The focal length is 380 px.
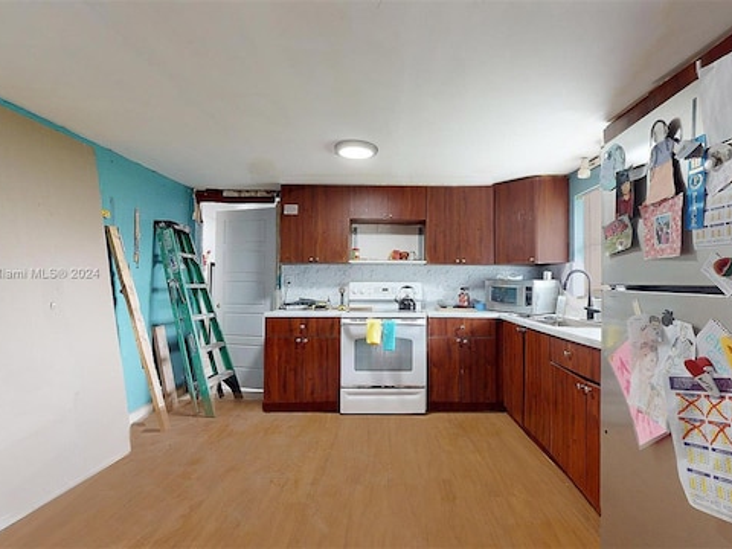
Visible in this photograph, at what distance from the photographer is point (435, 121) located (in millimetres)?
2231

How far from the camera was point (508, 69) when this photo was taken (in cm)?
166

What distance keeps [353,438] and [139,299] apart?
2161 millimetres

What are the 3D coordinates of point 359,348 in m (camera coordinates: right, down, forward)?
(-0.05, 0.66, 3.37)

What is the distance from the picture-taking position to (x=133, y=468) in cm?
244

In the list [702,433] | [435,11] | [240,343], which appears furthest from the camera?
[240,343]

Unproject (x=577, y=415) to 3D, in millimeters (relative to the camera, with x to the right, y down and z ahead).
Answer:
(1140, 757, 1944)

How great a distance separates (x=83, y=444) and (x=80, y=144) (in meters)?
1.87

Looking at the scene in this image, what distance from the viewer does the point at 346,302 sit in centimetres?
402

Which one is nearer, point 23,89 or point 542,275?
point 23,89

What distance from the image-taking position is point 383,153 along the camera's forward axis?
2.82 metres

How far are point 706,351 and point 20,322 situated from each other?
2.89 m

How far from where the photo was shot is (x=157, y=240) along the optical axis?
3.58m

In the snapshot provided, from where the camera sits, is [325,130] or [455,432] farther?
[455,432]

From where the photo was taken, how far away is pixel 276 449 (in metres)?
2.69

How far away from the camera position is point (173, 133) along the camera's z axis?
2.56 m

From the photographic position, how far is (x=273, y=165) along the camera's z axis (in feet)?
10.6

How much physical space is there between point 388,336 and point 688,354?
2506 mm

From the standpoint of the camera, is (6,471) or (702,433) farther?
(6,471)

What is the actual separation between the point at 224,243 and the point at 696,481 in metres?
4.18

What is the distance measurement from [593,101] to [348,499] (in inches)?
98.0

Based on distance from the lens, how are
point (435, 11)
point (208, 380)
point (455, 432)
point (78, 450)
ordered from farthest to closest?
point (208, 380)
point (455, 432)
point (78, 450)
point (435, 11)

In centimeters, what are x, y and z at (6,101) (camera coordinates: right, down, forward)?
(-193, -94, 218)
